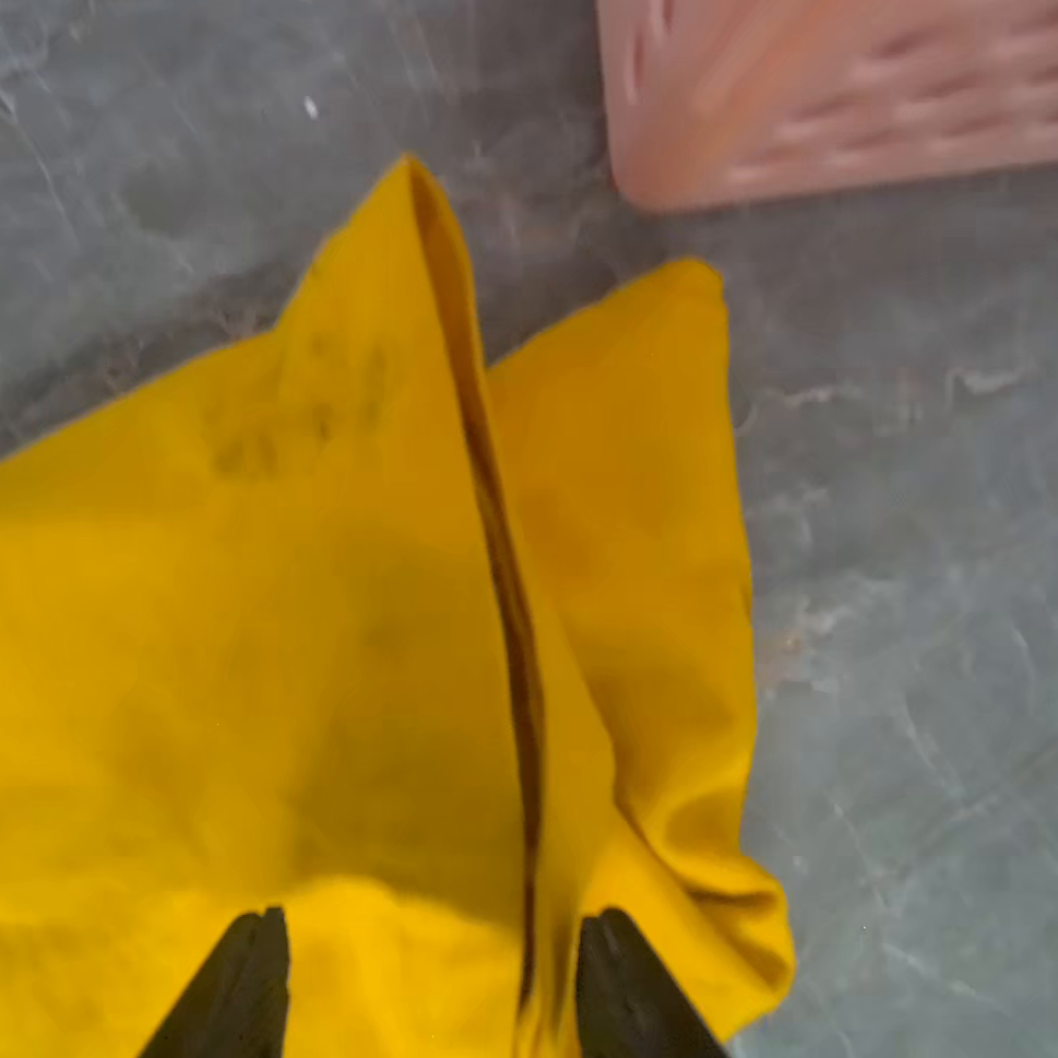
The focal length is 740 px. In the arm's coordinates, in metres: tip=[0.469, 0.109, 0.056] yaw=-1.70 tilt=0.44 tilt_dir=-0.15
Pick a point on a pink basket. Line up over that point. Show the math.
Pink basket: pixel (841, 30)
Spot straight below the gripper: (434, 860)
Offset right in the image ≈ 0.037 m
Offset up in the image ≈ 0.095 m
Image right, in the arm's axes = (cos(yaw), sin(yaw)) = (cos(-1.70), sin(-1.70)) = (-0.129, -0.992)
Image up, in the arm's axes = (-sin(yaw), cos(yaw)) = (0.992, -0.129)
Move = offset right × image right + offset up × image up = 0.037 × (-0.129, -0.992) + 0.095 × (0.992, -0.129) = (0.089, -0.049) m
Target = tip + move = (0.469, 0.109) + (0.089, -0.049) = (0.558, 0.060) m
Length of the move = √(0.089² + (-0.049)²) = 0.102 m
Lined up before moving (within 0.02 m)? 0.102 ≥ 0.02, so no
